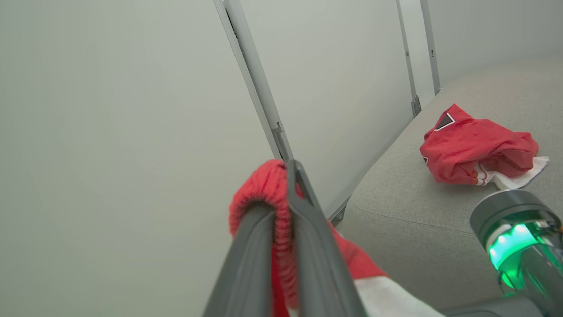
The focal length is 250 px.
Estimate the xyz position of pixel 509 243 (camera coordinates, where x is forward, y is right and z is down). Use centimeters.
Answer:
(12.8, 12.5, 4.7)

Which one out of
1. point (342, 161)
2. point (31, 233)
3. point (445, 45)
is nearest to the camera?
point (31, 233)

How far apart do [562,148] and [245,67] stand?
0.67 meters

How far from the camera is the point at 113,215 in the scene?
46.2 cm

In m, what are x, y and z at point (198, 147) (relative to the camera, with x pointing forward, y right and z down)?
(0.571, -0.188, -0.025)

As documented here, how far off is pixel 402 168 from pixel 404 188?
0.231 feet

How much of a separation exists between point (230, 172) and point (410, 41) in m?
1.26

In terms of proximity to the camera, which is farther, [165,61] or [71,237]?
[165,61]

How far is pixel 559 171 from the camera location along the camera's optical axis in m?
0.35

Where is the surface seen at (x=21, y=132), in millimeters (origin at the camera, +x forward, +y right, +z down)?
(371, -400, -40)

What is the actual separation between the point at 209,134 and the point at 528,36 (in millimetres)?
1341

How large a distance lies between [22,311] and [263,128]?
1.912 ft

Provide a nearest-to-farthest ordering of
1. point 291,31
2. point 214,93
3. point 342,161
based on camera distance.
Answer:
point 214,93 < point 291,31 < point 342,161

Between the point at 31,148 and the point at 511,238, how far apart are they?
0.58 meters

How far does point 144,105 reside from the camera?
49.1 cm

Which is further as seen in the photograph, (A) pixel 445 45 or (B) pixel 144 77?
(A) pixel 445 45

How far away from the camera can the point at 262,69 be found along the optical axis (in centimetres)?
68.8

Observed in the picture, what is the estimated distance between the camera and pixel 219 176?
61.0 centimetres

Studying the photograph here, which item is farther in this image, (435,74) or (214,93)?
(435,74)

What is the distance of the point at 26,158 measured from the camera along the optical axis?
0.38 metres

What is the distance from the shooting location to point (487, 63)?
1.09 meters

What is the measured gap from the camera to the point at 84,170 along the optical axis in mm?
429

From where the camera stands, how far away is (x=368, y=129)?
1.10 meters
